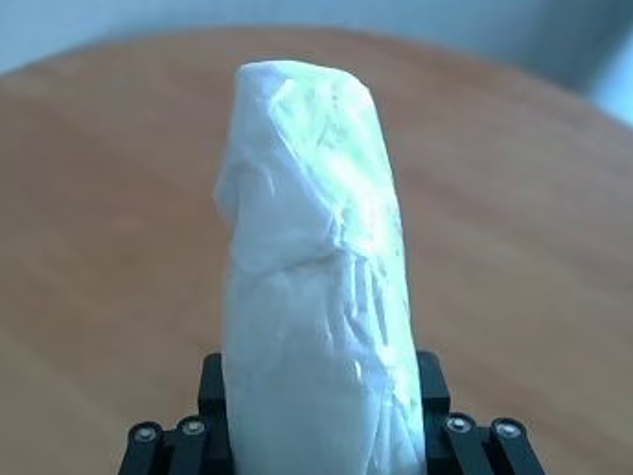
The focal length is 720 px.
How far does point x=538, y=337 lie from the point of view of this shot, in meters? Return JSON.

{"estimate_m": 0.363}

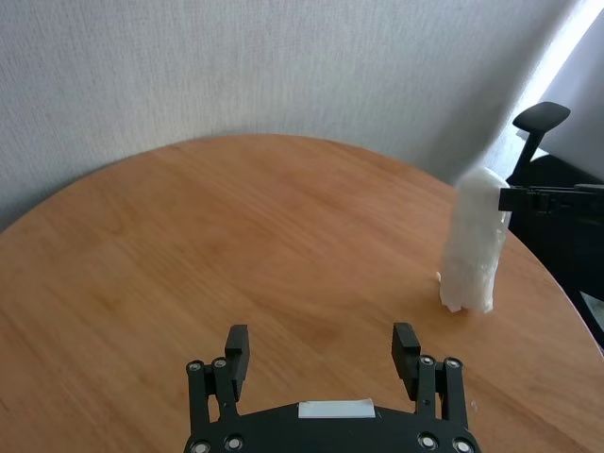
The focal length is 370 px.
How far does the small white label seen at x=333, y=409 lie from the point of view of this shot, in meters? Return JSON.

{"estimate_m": 0.113}

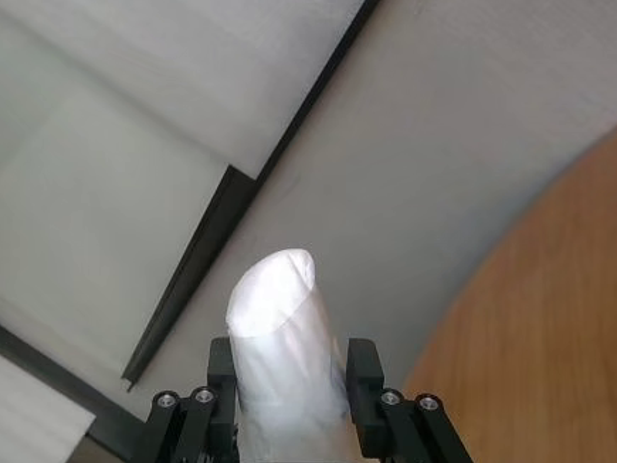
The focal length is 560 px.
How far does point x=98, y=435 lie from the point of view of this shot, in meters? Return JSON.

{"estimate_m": 2.202}

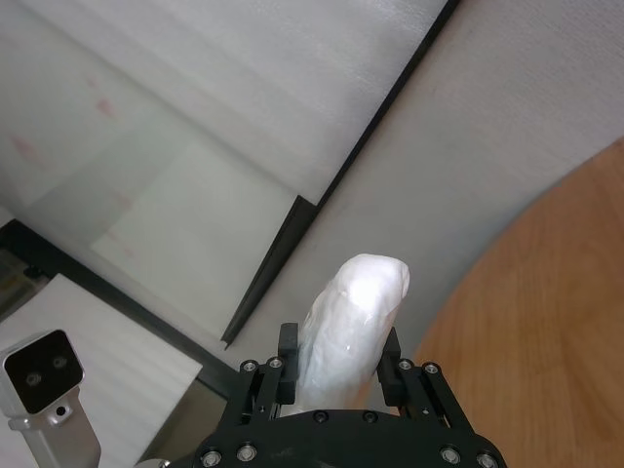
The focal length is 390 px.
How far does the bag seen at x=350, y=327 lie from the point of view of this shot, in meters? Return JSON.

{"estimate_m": 0.143}

